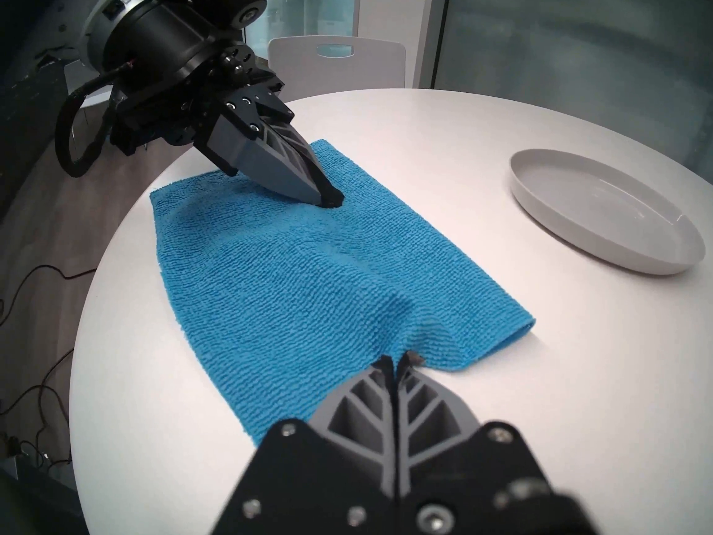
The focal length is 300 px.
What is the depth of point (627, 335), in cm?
15.2
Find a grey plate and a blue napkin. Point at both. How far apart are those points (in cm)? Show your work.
Grey plate: at (601, 209), depth ≈ 25.8 cm
Blue napkin: at (290, 295), depth ≈ 13.8 cm
Offset in the image plane ≈ 25.1 cm
Depth offset = 25.8 − 13.8 = 12.0 cm
Straight-line distance = √(offset in the image plane² + depth offset²) = √(25.1² + 12.0²) = 27.8 cm
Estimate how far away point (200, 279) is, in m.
0.14
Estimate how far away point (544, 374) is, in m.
0.13
